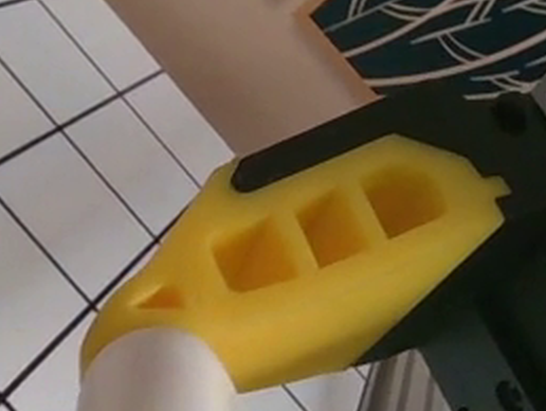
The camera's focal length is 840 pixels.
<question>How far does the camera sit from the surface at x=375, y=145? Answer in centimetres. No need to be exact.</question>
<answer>13 centimetres</answer>
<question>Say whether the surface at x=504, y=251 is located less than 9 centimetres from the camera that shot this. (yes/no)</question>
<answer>no</answer>
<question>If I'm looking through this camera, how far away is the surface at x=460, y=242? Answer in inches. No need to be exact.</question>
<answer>5 inches</answer>
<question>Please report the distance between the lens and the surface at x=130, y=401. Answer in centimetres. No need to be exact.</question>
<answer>10 centimetres</answer>
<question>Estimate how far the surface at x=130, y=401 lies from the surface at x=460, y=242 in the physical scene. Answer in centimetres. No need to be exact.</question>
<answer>5 centimetres</answer>
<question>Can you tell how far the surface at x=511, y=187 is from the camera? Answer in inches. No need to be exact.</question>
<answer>5 inches</answer>
